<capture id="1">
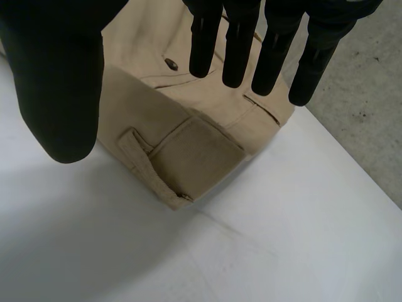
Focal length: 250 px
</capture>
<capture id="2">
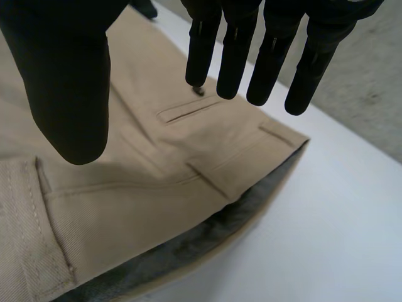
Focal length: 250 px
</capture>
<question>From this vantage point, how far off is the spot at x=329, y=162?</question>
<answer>14.4 in</answer>
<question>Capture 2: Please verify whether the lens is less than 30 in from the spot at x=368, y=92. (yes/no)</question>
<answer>yes</answer>
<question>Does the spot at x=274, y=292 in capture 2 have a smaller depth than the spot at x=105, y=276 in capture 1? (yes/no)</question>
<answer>no</answer>
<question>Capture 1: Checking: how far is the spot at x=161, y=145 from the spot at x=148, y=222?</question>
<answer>2.0 in</answer>
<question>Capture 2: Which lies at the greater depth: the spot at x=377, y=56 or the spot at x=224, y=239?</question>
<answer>the spot at x=377, y=56</answer>
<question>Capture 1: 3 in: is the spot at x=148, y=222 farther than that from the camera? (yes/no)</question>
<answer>yes</answer>
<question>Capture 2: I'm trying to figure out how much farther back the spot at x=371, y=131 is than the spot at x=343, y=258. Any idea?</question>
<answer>10.5 in</answer>
